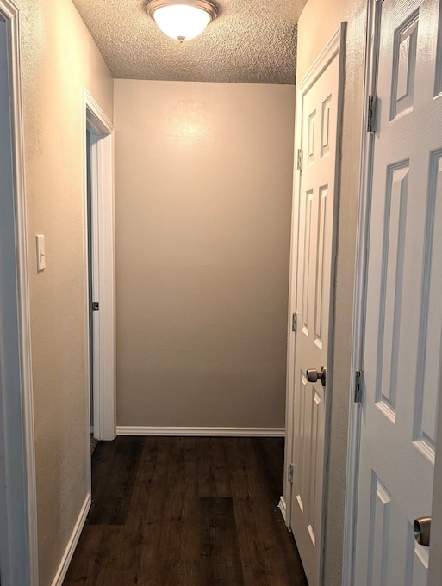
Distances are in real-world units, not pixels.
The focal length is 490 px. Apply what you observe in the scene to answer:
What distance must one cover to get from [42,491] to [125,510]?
3.00 ft

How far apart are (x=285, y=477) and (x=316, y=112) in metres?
1.83

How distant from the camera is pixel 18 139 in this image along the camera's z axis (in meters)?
1.49

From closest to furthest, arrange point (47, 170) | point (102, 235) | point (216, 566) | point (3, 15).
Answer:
point (3, 15), point (47, 170), point (216, 566), point (102, 235)

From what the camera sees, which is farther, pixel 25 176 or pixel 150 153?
pixel 150 153

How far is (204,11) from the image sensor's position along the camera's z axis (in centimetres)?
222

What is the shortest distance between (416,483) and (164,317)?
8.60 ft

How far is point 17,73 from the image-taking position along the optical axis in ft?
4.83

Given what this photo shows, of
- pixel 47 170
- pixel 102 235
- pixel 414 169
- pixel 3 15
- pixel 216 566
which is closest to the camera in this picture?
pixel 414 169

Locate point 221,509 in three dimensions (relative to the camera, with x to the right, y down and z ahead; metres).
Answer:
(0.00, 1.17, 2.64)

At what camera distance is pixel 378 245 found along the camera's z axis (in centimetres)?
132

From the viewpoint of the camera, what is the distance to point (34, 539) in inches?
65.5

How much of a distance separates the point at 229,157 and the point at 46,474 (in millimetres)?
2391

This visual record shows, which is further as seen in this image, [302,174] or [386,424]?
[302,174]

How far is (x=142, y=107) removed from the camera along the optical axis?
3.38m

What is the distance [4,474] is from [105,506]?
1226 millimetres

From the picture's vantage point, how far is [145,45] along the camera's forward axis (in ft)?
8.94

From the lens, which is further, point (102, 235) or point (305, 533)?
point (102, 235)

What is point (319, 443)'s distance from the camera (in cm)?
193

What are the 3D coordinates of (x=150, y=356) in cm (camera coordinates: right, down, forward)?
(-52, 46, 357)

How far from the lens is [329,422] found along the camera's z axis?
1.77m

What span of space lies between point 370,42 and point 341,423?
1146mm

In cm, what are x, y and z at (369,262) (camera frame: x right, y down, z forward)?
(41, -9, 138)
